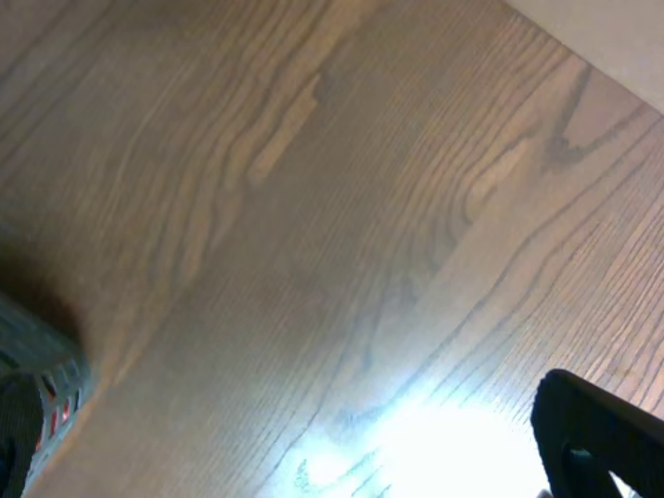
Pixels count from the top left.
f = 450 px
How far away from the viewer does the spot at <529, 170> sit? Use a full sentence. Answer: From the lens, the spot at <529, 170> is about 0.433 m away.
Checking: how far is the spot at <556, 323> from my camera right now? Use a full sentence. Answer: The depth of the spot at <556, 323> is 0.435 m.
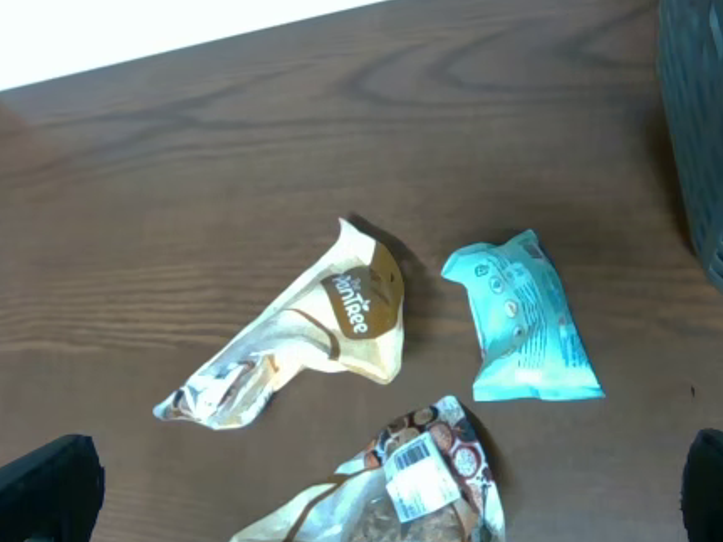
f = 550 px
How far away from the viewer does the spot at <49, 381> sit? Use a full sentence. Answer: From the lens, the spot at <49, 381> is about 0.508 m away.
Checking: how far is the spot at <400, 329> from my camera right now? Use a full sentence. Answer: The depth of the spot at <400, 329> is 0.383 m.
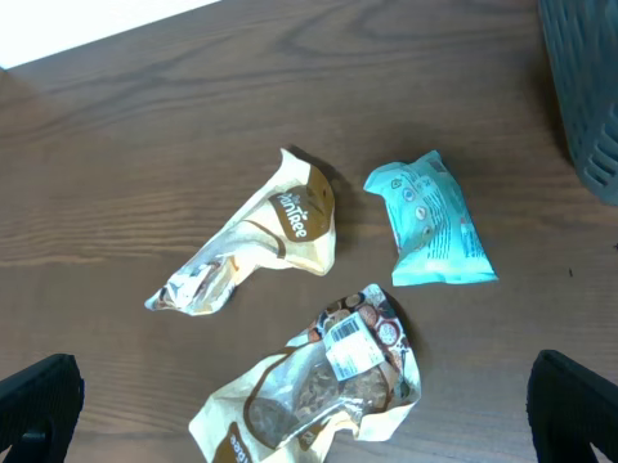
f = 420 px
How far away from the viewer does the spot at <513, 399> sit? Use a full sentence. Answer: From the lens, the spot at <513, 399> is about 0.326 m away.
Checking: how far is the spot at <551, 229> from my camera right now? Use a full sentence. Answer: The depth of the spot at <551, 229> is 0.352 m.
